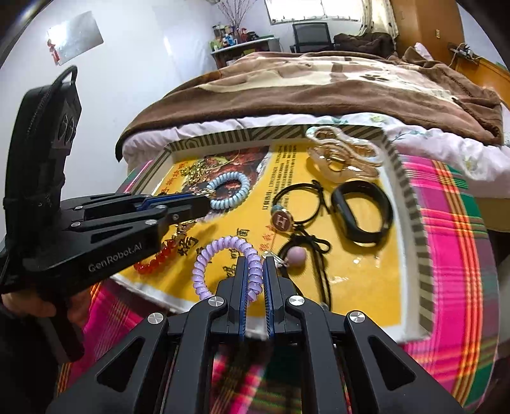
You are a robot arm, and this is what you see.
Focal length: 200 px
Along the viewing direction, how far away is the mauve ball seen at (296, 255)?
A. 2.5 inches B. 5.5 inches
B
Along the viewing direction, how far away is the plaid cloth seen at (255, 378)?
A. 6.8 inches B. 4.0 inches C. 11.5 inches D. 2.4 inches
B
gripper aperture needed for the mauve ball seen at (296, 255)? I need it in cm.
1.6 centimeters.
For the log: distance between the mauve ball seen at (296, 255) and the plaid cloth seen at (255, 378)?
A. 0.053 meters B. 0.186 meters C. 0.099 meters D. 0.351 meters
C
